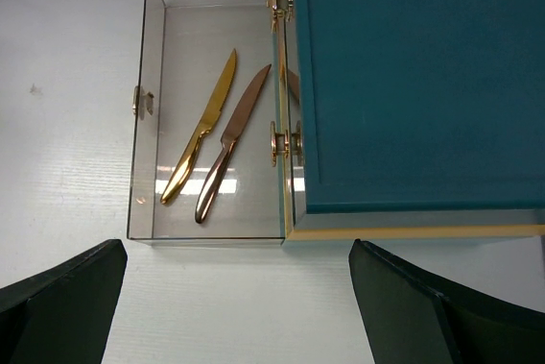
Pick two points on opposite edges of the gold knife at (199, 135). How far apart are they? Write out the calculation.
Actual size ≈ 19.5 cm
Edges: (167, 202), (235, 64)
Size in the image = √((235 − 167)² + (202 − 64)²) = 154 px
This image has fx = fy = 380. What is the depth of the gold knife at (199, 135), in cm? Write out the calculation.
Distance from the camera = focal length × actual size ÷ size in the image = 380 × 19.5 ÷ 154 = 48.1 cm
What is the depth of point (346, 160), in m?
0.21
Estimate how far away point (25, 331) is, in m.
0.08
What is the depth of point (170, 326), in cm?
41.6
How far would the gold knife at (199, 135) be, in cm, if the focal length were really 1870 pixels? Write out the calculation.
Distance from the camera = focal length × actual size ÷ size in the image = 1870 × 19.5 ÷ 154 = 236.8 cm
